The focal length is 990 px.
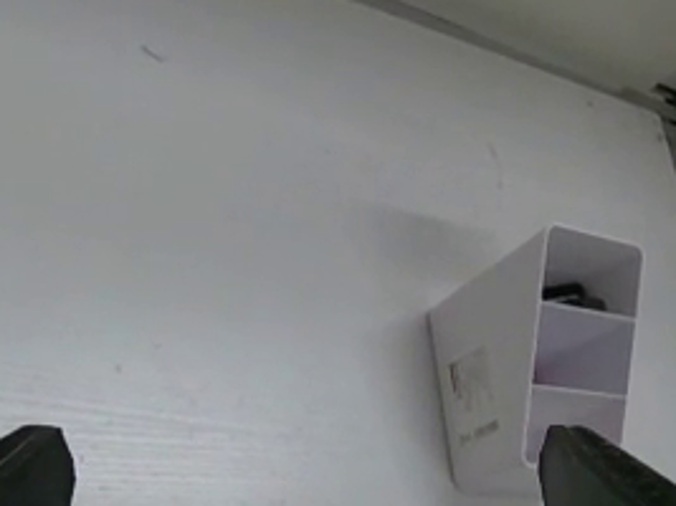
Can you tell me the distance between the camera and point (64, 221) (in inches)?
23.94

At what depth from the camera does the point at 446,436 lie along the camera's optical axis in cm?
69.8

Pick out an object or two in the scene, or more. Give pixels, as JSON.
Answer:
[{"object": "container", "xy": [535, 360]}]

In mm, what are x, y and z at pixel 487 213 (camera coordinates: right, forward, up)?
(125, 833, 31)

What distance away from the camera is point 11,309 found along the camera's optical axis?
56.2 cm

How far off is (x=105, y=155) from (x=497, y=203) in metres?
0.347

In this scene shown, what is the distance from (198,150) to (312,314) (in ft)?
0.452

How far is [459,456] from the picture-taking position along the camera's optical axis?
0.683 m

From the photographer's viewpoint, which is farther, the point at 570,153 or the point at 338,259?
the point at 570,153

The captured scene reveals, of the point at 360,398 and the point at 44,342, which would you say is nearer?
the point at 44,342

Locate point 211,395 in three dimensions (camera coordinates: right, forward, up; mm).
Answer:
(-78, 609, -89)

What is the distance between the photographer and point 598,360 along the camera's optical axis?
69.5 centimetres

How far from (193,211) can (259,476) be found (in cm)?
18.4

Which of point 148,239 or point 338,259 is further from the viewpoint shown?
point 338,259

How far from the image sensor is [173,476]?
1.869ft

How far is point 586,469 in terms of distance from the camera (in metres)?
0.122

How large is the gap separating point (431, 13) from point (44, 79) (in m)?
0.403

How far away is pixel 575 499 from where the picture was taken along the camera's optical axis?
5.02 inches
